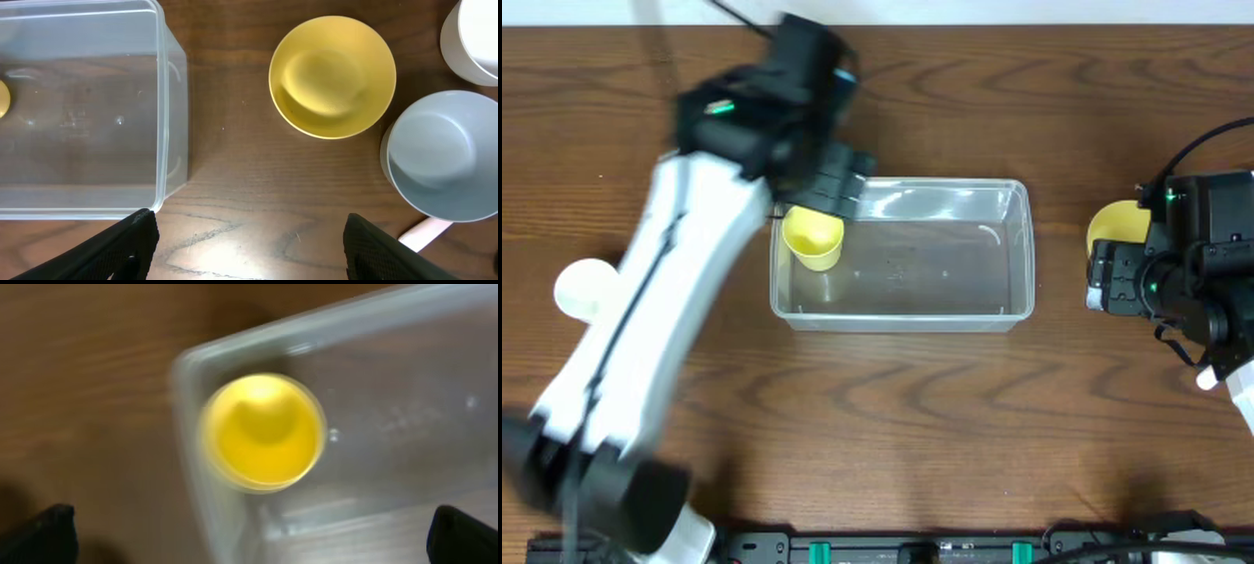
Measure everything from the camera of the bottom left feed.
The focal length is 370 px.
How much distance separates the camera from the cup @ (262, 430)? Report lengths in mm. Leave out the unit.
270
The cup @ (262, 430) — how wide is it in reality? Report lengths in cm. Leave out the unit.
8.1
